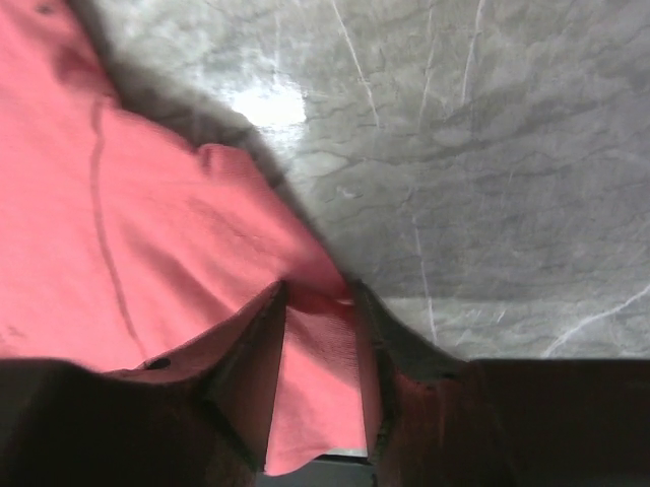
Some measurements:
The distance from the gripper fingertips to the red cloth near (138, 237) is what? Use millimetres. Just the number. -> 71
